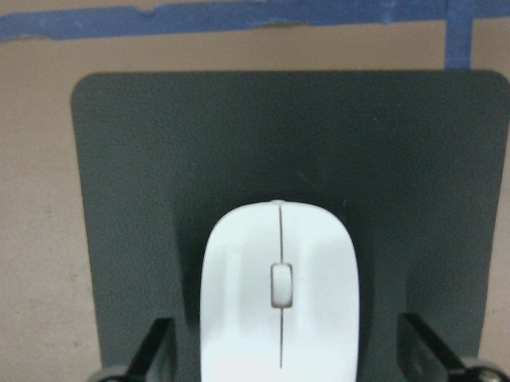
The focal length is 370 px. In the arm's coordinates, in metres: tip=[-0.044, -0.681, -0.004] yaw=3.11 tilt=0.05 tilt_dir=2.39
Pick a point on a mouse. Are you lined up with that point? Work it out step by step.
Mouse: at (280, 282)
Going straight down, the gripper lands at: (283, 324)
Offset right in the picture: about -0.004 m
Offset up in the picture: about 0.029 m
Picture right, in the arm's axes = (cos(yaw), sin(yaw)) = (cos(3.11), sin(3.11)) = (-1.000, 0.032)
Picture up, in the arm's axes = (-sin(yaw), cos(yaw)) = (-0.032, -1.000)
Move = offset right * picture right + offset up * picture up = -0.004 * (-1.000, 0.032) + 0.029 * (-0.032, -1.000) = (0.003, -0.029) m
New position = tip + move = (-0.044, -0.681) + (0.003, -0.029) = (-0.041, -0.710) m
Length of the move = sqrt(0.003^2 + (-0.029)^2) = 0.029 m
Lined up (within 0.02 m)? 0.029 >= 0.02, so no
